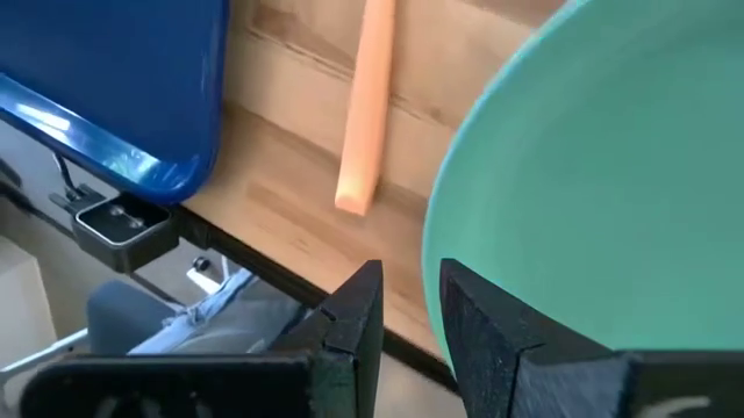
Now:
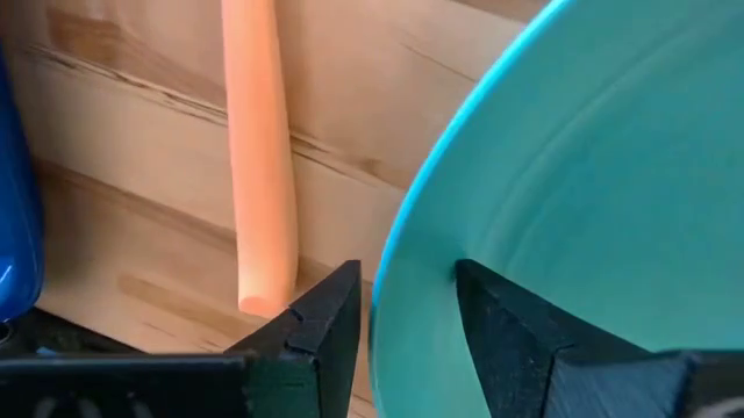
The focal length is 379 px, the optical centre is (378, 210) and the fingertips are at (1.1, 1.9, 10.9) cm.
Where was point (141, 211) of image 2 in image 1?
[278, 138]
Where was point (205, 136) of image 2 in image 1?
[333, 88]
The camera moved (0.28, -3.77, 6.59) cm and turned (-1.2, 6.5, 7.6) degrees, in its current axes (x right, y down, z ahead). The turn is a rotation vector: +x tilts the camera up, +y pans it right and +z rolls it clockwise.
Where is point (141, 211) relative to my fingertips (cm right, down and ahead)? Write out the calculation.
Same point in image 1: (278, 138)
Lens distortion: small
Without the rotation = (278, 138) rotated by (1.2, -6.5, -7.6) degrees = (220, 144)
Shift in x = 220 - 141 = 79 px
Pixels from centre = 220 - 378 = -158 px
Depth = (focal length · move right - pixels from centre · move ahead) / shift = (379 · 0.28 - (-158) · 6.59) / 79 = (106.12 - (-1041.22)) / 79 = 1147.34 / 79 = 14.5 cm
Right of the camera ≈ -9.2 cm
Down from the camera ≈ 0.0 cm
Offset = (right, down, depth) - fingertips = (-9.2, 0.0, 14.5) - (1.1, 1.9, 10.9) = (-10.3, -1.9, 3.6) cm
Would the fingertips close on that exact spot? no
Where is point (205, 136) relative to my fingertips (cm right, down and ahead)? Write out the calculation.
Same point in image 1: (333, 88)
Lens distortion: small
Without the rotation = (333, 88) rotated by (1.2, -6.5, -7.6) degrees = (271, 86)
Shift in x = 271 - 205 = 66 px
Pixels from centre = 271 - 378 = -107 px
Depth = (focal length · move right - pixels from centre · move ahead) / shift = (379 · 0.28 - (-107) · 6.59) / 66 = (106.12 - (-705.13)) / 66 = 811.25 / 66 = 12.3 cm
Right of the camera = (x - centre x) · depth / focal length = (205 - 378) · 12.3 / 379 = -5.6 cm
Down from the camera = (y - centre y) · depth / focal length = (136 - 210) · 12.3 / 379 = -2.4 cm
Offset = (right, down, depth) - fingertips = (-5.6, -2.4, 12.3) - (1.1, 1.9, 10.9) = (-6.7, -4.3, 1.4) cm
Would the fingertips close on that exact spot? no
